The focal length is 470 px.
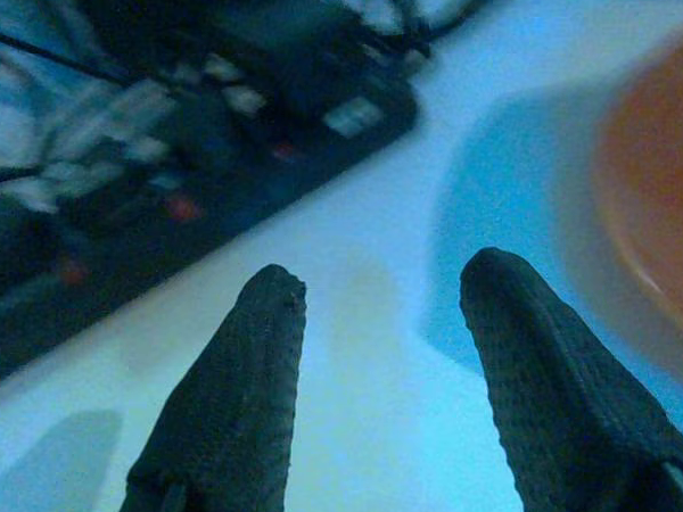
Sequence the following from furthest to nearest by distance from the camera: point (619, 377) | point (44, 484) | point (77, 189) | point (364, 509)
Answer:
1. point (77, 189)
2. point (44, 484)
3. point (364, 509)
4. point (619, 377)

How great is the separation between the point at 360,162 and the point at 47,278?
0.480 feet

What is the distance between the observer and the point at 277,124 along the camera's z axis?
0.216m

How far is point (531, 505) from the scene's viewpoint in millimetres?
71

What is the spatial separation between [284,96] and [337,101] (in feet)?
0.113

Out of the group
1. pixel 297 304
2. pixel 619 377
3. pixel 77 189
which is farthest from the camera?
pixel 77 189

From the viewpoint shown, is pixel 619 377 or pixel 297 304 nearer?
pixel 619 377

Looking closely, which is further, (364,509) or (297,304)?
(364,509)

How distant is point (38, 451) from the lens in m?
0.170

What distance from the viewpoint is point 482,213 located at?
196 mm

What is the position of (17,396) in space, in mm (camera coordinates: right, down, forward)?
(-130, 57, 188)

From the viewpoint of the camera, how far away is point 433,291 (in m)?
0.175

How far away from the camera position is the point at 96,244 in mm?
195

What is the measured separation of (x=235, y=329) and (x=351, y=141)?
16.2 centimetres

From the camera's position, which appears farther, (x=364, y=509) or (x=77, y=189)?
(x=77, y=189)

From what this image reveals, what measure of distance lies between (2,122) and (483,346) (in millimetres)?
410

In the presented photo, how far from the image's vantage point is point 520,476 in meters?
0.075

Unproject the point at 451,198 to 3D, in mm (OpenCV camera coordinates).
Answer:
(49, -25, 206)

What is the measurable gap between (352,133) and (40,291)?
0.149 meters

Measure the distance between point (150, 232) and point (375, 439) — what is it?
5.01 inches

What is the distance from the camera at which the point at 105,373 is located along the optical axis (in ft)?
0.608

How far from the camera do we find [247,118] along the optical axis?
21.3 cm

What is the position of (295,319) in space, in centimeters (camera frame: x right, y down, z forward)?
(-0.9, 1.3, 9.3)
